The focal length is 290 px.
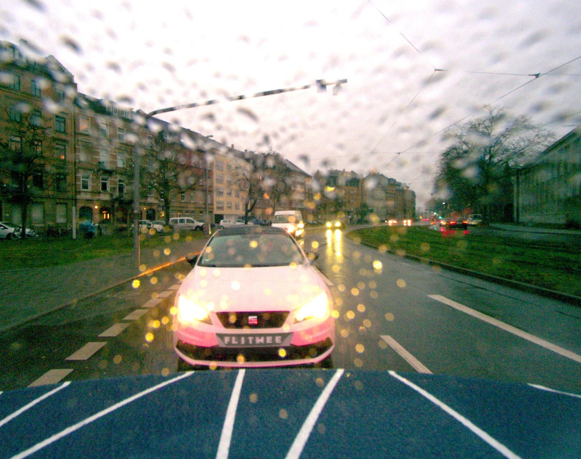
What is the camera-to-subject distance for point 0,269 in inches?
324

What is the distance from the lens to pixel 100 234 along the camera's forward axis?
81.7 ft

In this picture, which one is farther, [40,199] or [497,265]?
[40,199]

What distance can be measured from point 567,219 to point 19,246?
43869mm

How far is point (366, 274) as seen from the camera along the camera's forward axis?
357 inches

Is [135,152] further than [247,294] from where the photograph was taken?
Yes

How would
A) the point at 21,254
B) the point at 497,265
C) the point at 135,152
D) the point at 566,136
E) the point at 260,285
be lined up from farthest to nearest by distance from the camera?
the point at 566,136, the point at 21,254, the point at 497,265, the point at 135,152, the point at 260,285

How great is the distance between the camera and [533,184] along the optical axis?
219ft

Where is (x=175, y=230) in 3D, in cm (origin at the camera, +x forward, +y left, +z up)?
(3178, 1337, -14)

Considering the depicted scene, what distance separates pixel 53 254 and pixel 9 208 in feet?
75.5

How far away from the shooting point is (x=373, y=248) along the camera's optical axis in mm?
15659

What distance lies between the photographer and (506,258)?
1213 centimetres

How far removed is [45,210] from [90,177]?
22.5ft

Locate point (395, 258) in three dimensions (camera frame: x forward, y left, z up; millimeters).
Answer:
(12278, -3910, -1092)

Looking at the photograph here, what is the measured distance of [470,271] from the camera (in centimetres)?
881

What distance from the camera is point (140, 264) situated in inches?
409

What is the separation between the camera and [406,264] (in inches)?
429

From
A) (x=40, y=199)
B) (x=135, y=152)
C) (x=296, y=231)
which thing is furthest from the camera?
(x=40, y=199)

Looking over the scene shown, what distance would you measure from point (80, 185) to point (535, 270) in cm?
4082

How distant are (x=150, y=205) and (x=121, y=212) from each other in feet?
19.1

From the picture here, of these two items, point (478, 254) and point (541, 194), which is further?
point (541, 194)

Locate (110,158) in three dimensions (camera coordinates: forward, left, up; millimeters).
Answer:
(36063, 24733, 9658)

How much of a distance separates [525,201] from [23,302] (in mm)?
88226
